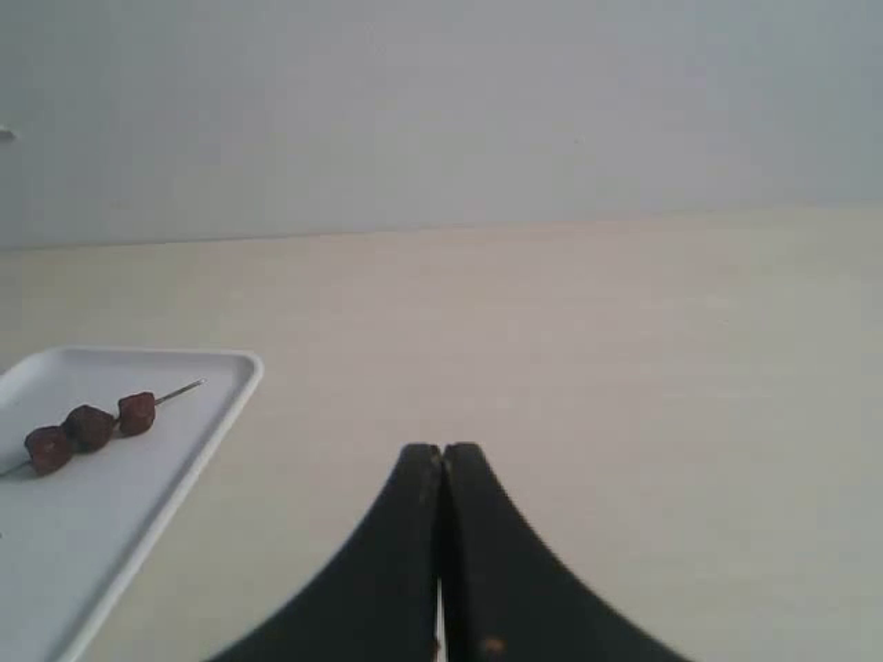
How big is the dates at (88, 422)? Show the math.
True size ≈ 2.9 cm
Edges: (80, 406), (101, 447)
Size in pixels = √((101 - 80)² + (447 - 406)²) = 46 px
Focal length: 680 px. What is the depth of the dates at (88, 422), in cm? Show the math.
Distance = focal length × true size / size in pixels = 680 × 2.9 / 46 = 42.9 cm
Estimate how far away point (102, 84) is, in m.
0.627
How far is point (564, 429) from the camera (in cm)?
40.8
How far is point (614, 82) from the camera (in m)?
0.579
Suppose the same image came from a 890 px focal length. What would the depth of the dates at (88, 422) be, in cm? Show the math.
Distance = focal length × true size / size in pixels = 890 × 2.9 / 46 = 56.1 cm
